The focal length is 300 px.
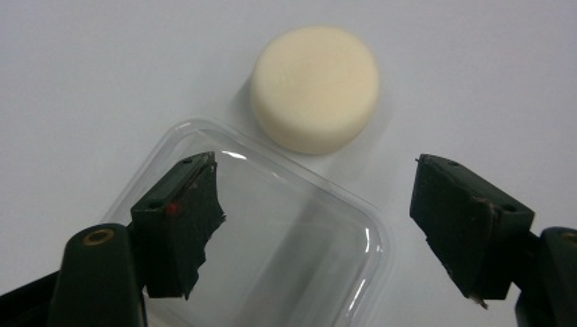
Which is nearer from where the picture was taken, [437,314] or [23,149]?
[437,314]

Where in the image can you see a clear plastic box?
[286, 239]

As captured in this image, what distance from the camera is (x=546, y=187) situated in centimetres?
16.4

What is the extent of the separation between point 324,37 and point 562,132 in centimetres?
15.3

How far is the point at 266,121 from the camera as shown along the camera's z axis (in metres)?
0.148

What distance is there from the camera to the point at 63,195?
0.560 feet

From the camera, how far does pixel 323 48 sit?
151mm

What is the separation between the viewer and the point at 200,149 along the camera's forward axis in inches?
6.93

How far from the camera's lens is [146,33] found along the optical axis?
0.202 meters

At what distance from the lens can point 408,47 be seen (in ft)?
0.632

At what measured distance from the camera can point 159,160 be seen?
17.5 centimetres

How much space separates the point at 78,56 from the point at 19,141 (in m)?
0.066

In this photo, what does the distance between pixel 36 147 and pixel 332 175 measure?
18.2 cm

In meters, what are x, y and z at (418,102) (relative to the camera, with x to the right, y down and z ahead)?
(0.081, -0.037, 0.181)

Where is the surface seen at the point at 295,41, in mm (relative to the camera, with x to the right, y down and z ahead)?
(5, -63, 152)

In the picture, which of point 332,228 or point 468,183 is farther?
point 332,228

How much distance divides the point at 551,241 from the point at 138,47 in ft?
0.753
